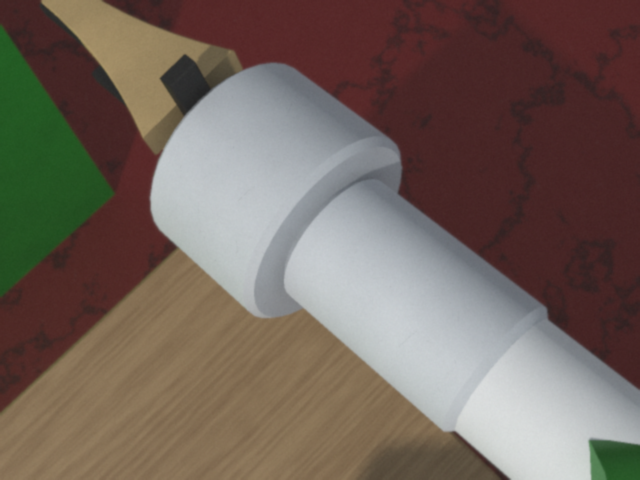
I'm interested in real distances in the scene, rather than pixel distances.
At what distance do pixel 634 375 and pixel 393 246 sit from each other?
1077 millimetres

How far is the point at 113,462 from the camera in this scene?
0.498m

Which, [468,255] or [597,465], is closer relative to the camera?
[597,465]

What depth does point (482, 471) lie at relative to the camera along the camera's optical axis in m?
0.501

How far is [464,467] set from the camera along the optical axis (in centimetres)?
50.1

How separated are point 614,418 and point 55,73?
1.239m

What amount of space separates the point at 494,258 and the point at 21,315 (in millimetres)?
669

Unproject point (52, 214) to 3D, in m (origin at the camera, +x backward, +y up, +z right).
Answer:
(-1.202, 0.034, -0.353)

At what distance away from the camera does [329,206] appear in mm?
293

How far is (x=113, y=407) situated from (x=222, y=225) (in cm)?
24.8

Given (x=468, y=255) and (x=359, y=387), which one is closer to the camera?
(x=468, y=255)

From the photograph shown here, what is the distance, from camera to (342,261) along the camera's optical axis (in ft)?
0.938

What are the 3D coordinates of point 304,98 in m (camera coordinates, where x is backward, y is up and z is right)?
(-0.305, 0.047, -0.005)

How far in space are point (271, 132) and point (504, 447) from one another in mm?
121

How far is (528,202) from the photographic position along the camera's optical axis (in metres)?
1.321

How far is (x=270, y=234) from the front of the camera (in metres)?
0.285

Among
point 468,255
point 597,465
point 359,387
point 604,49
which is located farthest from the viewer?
point 604,49

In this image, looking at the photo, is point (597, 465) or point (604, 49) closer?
point (597, 465)

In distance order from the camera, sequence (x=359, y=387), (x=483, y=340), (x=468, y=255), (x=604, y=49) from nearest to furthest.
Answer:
(x=483, y=340)
(x=468, y=255)
(x=359, y=387)
(x=604, y=49)

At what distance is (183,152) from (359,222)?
63mm

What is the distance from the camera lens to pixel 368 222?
28.9 centimetres

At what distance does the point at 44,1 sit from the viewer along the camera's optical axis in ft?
1.135

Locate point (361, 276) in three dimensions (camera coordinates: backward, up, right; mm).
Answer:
(-283, -11, 13)
